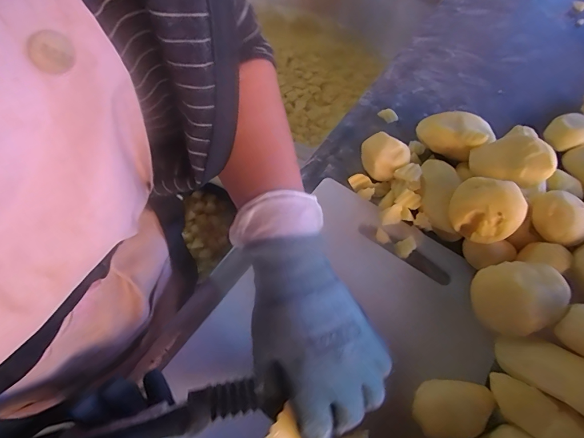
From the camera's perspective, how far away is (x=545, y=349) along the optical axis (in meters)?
0.328

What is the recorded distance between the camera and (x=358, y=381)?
0.232 meters

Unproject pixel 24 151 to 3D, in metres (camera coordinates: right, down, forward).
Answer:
(-0.109, -0.028, 0.151)

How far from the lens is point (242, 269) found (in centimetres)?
39.8

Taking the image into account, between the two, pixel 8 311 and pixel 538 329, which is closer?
pixel 8 311

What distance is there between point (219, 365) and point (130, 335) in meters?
0.090

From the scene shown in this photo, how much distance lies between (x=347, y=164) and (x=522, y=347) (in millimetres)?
277

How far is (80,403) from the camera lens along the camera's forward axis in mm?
264

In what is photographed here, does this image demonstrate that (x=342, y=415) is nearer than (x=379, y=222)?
Yes

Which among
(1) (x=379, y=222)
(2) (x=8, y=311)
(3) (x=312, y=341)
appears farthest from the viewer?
(1) (x=379, y=222)

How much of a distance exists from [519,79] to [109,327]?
0.658 m

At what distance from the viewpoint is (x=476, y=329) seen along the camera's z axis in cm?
37.3

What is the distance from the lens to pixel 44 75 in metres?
0.147

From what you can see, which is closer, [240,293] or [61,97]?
[61,97]

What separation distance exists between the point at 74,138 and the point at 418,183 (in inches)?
14.47

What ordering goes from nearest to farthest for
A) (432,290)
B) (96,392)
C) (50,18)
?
1. (50,18)
2. (96,392)
3. (432,290)

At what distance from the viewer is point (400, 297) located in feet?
1.321

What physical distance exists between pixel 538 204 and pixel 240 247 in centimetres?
31.8

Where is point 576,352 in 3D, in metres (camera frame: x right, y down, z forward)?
(0.241, 0.113, 0.312)

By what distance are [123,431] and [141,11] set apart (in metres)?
0.265

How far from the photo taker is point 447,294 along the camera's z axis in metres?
0.395

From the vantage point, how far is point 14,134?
14.6 centimetres

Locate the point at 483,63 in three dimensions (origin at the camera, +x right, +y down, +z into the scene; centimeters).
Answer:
(31.2, -25.3, 60.2)
